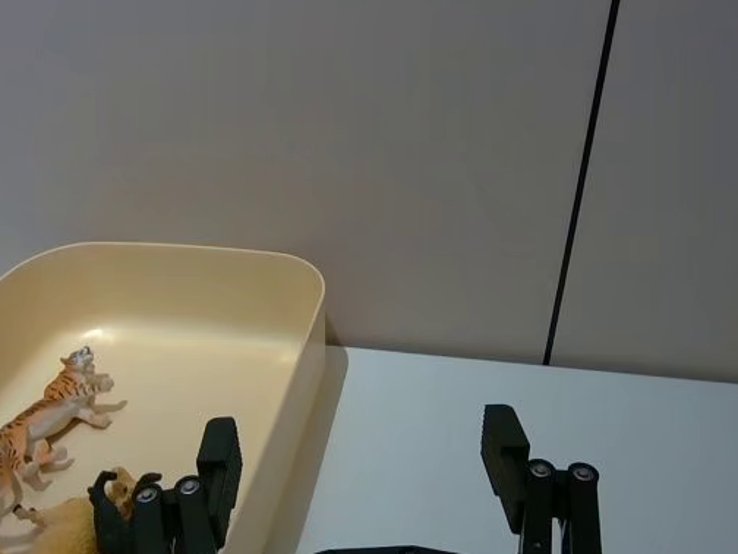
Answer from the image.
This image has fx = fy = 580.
depth from camera for the white table at pixel (582, 438)
(Unit: mm) 382 mm
So how far away from us is the spot at (457, 543) in this picture? (Unit: mm) 325 mm
Please report the distance between the lens and the spot at (437, 147). (Unit: mm) 353 mm
Distance of the spot at (592, 271) from the lens? (Unit: mm) 384 mm
